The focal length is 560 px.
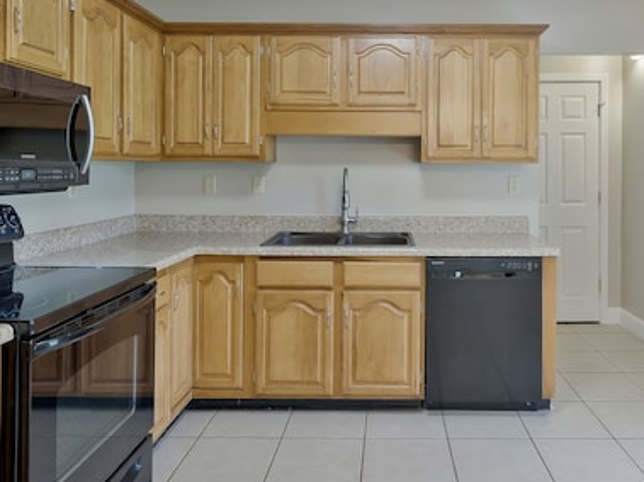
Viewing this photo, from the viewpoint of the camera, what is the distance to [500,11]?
3296 millimetres

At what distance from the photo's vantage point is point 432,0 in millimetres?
3339

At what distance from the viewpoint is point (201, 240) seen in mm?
3273

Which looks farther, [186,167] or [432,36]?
[186,167]

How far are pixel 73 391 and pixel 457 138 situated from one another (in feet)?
7.43

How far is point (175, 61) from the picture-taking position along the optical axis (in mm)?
3250

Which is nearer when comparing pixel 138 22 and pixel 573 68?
pixel 138 22

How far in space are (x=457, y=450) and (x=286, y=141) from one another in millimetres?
2056

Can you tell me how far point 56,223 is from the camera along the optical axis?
2858 millimetres

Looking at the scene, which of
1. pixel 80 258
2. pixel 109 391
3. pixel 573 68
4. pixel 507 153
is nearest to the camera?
pixel 109 391

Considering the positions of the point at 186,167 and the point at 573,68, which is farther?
the point at 573,68

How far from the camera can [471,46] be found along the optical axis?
306 cm

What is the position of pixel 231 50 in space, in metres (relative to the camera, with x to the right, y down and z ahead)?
(-0.51, -1.11, 3.21)

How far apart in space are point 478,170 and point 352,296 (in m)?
1.21

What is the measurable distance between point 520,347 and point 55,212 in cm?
243

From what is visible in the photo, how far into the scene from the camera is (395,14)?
11.0 ft

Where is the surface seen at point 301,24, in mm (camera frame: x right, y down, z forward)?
(-112, -1237, 3117)

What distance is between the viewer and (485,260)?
9.39 feet

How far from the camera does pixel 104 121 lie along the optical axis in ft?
8.86

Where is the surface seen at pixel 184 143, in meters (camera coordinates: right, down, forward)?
(-0.79, -0.58, 3.30)

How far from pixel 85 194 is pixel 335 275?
55.5 inches

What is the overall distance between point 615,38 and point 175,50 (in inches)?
106

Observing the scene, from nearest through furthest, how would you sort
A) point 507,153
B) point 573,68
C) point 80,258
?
point 80,258 < point 507,153 < point 573,68
